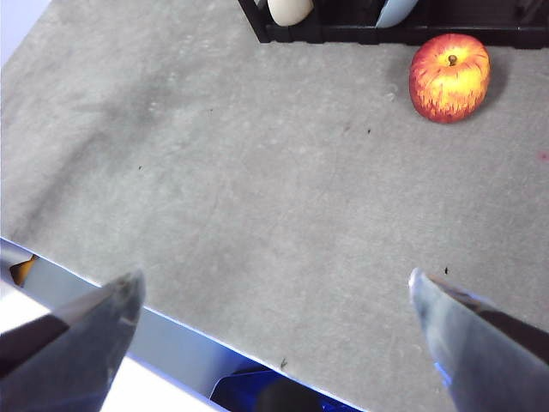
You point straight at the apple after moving 147 mm to the right and 53 mm up.
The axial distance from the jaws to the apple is 238 mm.
